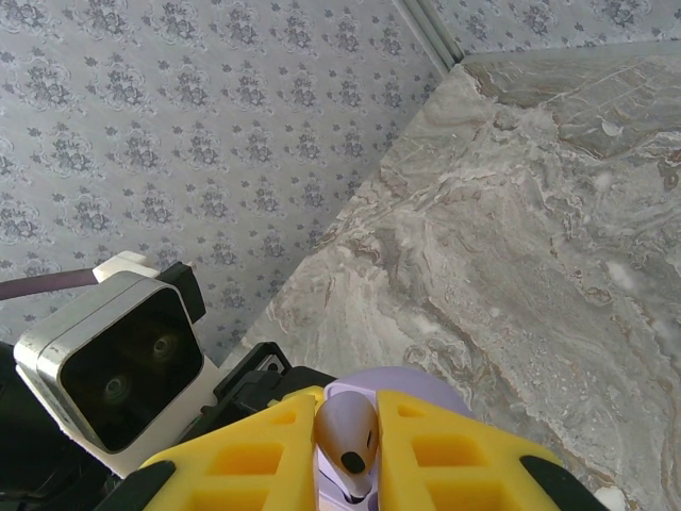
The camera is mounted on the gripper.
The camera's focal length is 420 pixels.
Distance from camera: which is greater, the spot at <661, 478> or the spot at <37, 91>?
spot at <37, 91>
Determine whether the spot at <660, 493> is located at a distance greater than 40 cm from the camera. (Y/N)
N.
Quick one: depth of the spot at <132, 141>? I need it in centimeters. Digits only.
58.2
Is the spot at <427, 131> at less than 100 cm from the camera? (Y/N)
Y.
